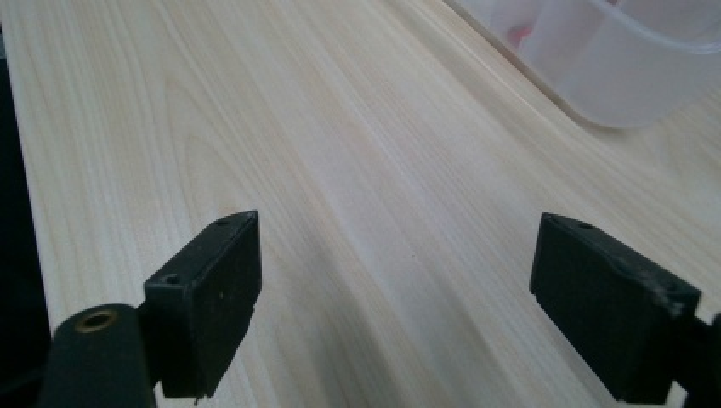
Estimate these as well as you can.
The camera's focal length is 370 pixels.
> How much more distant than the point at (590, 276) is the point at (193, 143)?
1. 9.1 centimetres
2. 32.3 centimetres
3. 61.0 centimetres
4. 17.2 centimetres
1
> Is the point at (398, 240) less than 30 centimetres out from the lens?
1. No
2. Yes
2
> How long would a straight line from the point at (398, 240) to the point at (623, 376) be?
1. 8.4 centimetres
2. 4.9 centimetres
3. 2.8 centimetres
1
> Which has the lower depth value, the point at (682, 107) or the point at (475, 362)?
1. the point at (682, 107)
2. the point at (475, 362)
2
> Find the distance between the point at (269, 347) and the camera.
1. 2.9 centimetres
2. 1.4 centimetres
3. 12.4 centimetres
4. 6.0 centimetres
3
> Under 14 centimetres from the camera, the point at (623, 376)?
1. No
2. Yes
2
